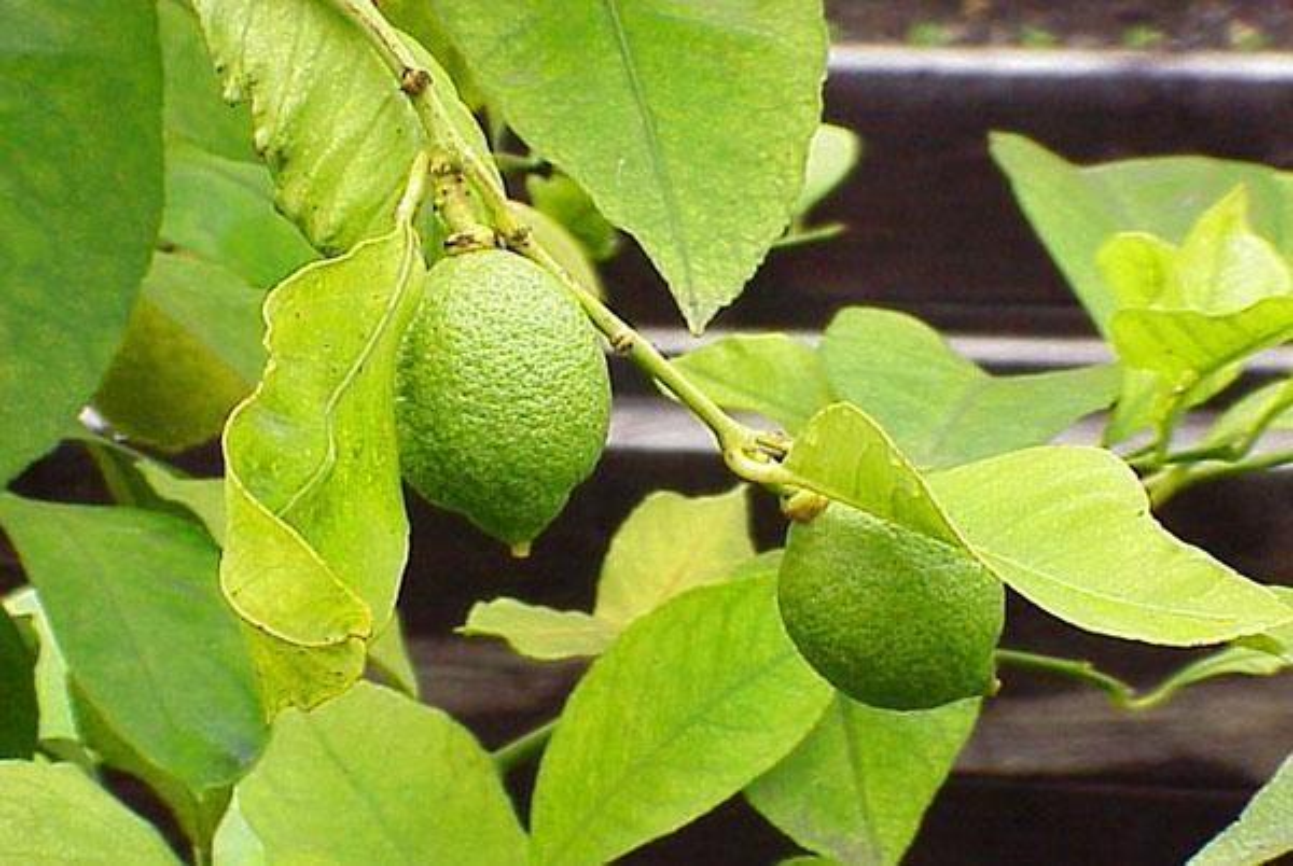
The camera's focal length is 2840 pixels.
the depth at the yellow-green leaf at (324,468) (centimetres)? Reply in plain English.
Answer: In this image, the depth of the yellow-green leaf at (324,468) is roughly 51.3 centimetres.
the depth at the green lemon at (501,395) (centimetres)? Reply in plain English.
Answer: In this image, the depth of the green lemon at (501,395) is roughly 56.5 centimetres.
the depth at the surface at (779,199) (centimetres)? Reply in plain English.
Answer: In this image, the depth of the surface at (779,199) is roughly 60.2 centimetres.
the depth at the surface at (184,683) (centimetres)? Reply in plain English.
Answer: In this image, the depth of the surface at (184,683) is roughly 75.9 centimetres.
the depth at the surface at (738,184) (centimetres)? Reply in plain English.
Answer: In this image, the depth of the surface at (738,184) is roughly 60.6 centimetres.
